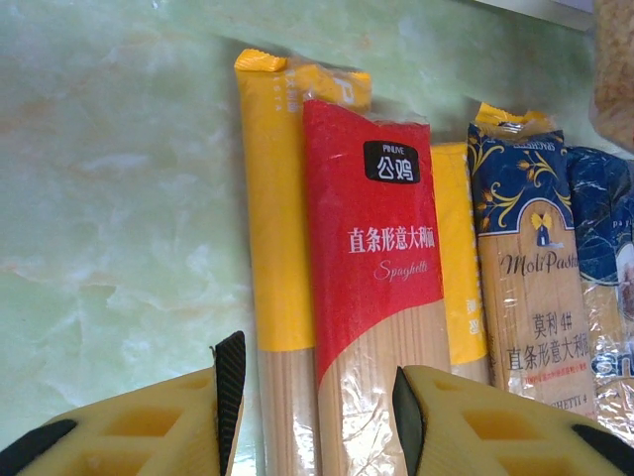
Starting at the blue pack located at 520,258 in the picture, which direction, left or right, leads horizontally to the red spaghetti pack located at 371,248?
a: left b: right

a

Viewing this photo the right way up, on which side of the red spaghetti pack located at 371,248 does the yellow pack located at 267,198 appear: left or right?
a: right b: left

b

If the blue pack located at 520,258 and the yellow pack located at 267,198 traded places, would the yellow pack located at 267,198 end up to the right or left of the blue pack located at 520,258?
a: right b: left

a

